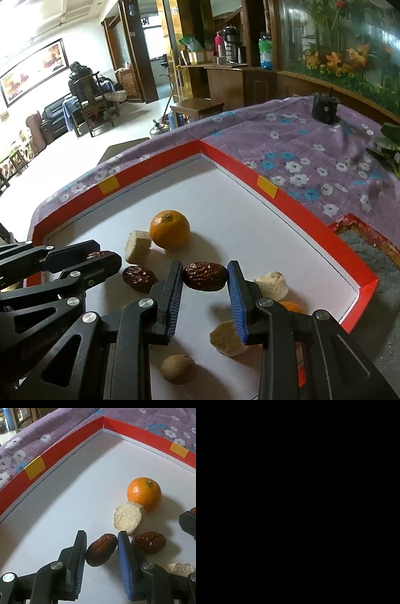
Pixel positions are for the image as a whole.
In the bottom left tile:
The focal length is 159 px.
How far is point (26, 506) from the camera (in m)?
0.154
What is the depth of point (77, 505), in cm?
15.9
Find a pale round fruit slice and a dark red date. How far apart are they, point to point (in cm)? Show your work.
Pale round fruit slice: at (128, 518), depth ≈ 12.8 cm
Dark red date: at (101, 548), depth ≈ 11.2 cm
Offset across the image ≈ 3.1 cm
Depth offset = 12.8 − 11.2 = 1.6 cm
Straight-line distance = √(offset across the image² + depth offset²) = √(3.1² + 1.6²) = 3.5 cm
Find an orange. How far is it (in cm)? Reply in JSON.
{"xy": [144, 493], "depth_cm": 13.7}
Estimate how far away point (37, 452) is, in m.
0.204
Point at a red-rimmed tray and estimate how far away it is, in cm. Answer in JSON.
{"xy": [61, 458], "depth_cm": 19.1}
